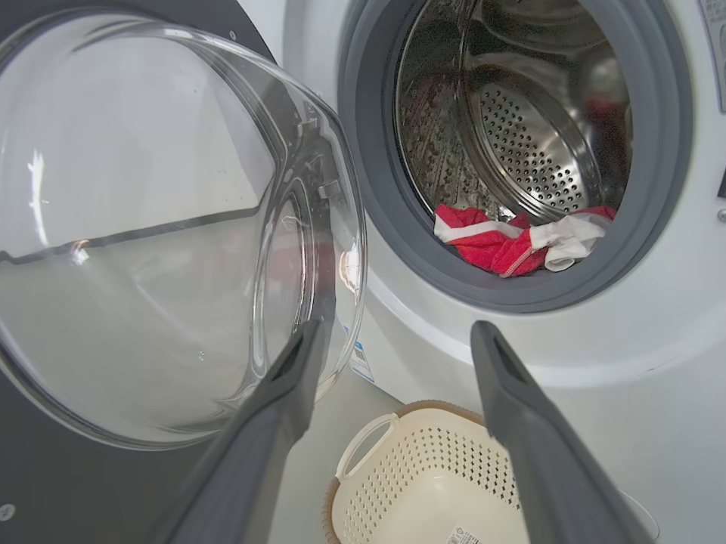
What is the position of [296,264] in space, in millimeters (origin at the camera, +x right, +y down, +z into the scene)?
(-52, -6, 286)

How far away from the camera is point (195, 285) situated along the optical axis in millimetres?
228

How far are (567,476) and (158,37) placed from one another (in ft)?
0.957

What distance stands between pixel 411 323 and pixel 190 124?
0.363 m

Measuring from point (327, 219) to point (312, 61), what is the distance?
0.223m

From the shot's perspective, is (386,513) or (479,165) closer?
(386,513)

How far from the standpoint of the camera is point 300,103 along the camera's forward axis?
0.287 metres

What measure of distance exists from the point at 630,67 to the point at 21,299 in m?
0.347

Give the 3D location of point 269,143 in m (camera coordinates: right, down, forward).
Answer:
(-0.067, -0.091, 0.274)

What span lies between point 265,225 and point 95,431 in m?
0.157

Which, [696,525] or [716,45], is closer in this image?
[716,45]

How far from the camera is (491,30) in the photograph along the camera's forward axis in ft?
2.014

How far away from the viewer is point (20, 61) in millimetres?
177

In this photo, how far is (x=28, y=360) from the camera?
0.564 feet

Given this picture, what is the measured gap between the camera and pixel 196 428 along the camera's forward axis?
9.38 inches

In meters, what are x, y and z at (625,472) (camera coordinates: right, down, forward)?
(0.273, 0.209, 0.352)

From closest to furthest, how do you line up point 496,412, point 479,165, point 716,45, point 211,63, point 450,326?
point 496,412 < point 716,45 < point 211,63 < point 450,326 < point 479,165

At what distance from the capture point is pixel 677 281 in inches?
9.96

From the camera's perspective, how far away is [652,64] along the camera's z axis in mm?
212

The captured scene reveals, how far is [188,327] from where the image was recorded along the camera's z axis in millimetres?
222

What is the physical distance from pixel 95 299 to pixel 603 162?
26.66 inches

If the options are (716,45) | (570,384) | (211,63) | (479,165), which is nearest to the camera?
(716,45)

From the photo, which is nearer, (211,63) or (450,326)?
(211,63)
